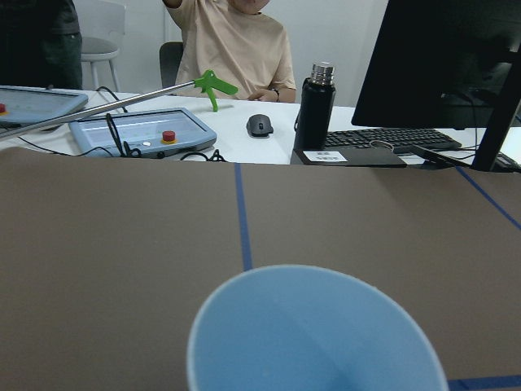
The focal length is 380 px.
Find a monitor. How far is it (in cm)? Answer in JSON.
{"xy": [444, 69], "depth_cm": 71.1}
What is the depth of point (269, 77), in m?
1.520
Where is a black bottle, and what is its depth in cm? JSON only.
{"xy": [312, 124], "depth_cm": 80.6}
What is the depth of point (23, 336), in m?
0.302
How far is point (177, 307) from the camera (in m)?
0.346
